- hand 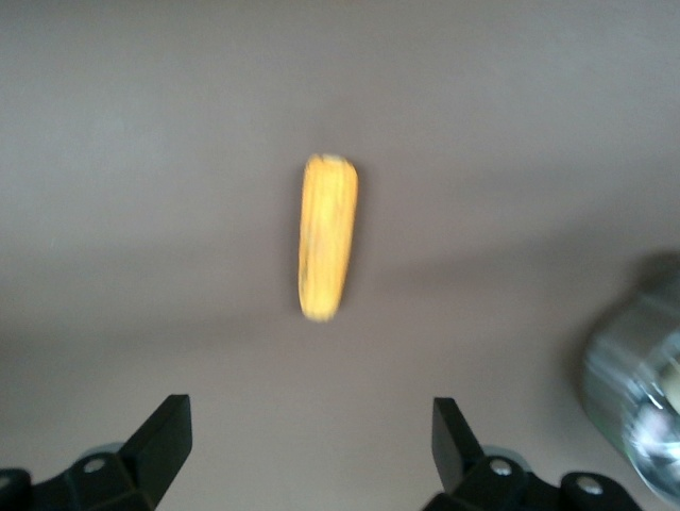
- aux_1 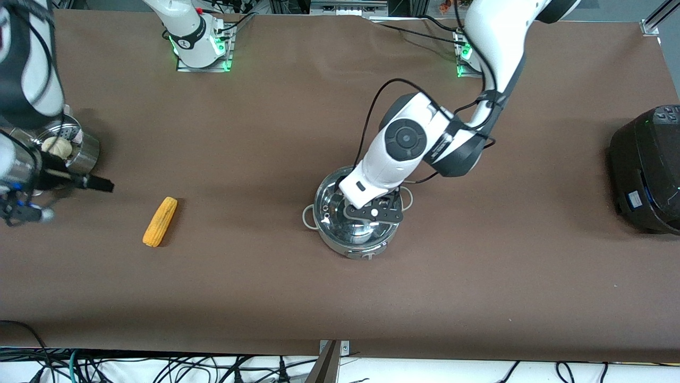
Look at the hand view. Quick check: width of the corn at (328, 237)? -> Approximately 4.9cm.
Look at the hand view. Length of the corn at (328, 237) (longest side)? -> Approximately 16.1cm.
